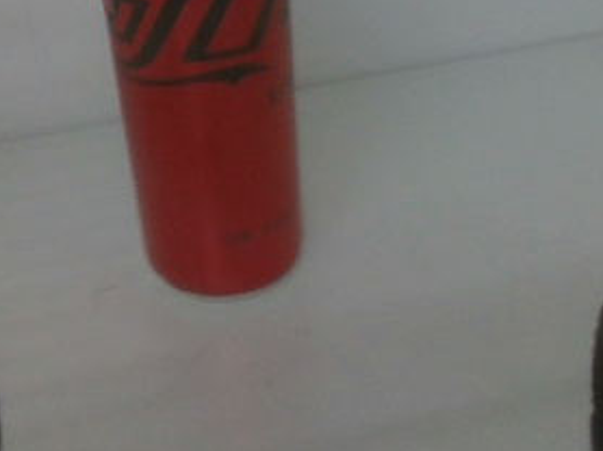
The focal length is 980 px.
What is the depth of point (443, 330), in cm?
31.6
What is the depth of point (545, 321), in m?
0.32
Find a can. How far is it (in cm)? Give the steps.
Position in the image: (198, 59)
Edge pixels: (116, 67), (291, 52)
Size in the image = √((291 − 116)² + (67 − 52)²) = 176 px
Physical size ≈ 5.1 cm
Depth = focal length × physical size ÷ size in the image = 980 × 5.1 ÷ 176 = 28.4 cm
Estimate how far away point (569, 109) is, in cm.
42.0
